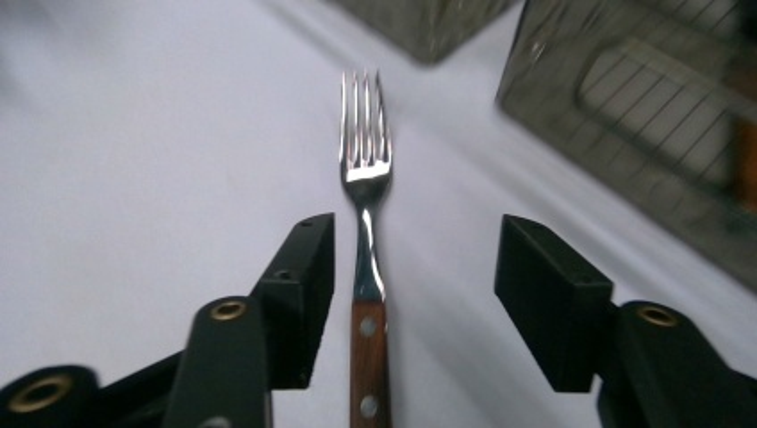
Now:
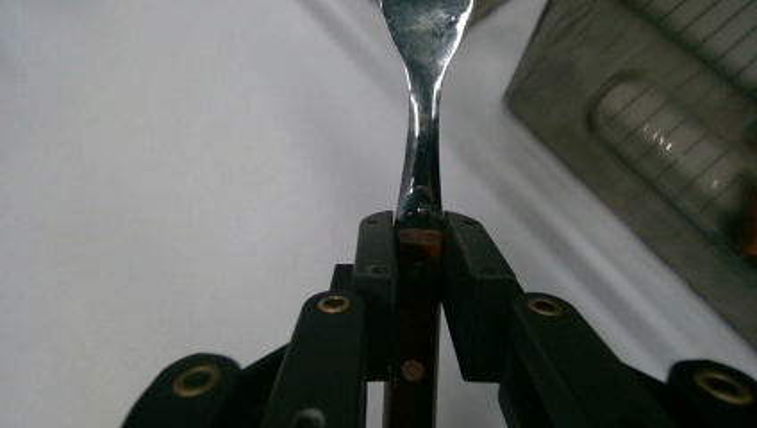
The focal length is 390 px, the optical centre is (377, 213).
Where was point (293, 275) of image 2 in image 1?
hidden
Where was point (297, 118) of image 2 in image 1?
[302, 132]
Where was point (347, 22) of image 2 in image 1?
[344, 49]
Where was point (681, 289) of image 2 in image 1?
[693, 259]
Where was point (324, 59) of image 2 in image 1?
[324, 81]
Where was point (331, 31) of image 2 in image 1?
[329, 57]
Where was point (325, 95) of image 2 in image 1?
[328, 111]
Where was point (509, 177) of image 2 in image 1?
[510, 169]
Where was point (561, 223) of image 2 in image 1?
[566, 207]
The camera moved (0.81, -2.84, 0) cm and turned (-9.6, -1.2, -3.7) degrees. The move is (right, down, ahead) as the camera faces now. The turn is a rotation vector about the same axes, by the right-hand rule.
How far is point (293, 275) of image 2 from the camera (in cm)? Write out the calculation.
Match in image 1: hidden, so can't triangulate
Depth by eye ~ 16.1 cm
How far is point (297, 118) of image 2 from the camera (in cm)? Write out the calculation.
Match in image 1: (302, 132)
Lens distortion: small
Corrected for the turn = (302, 132) rotated by (9.6, 1.2, 3.7) degrees = (315, 56)
Parallax in y = 56 - 118 = -62 px
Pixels from centre = 56 - 213 = -157 px
Depth = (focal length * move down - pixels from centre * move ahead) / parallax = (390 * (-2.84) - (-157) * 0) / (-62) = (-1107.6 - 0) / (-62) = -1107.6 / (-62) = 17.9 cm
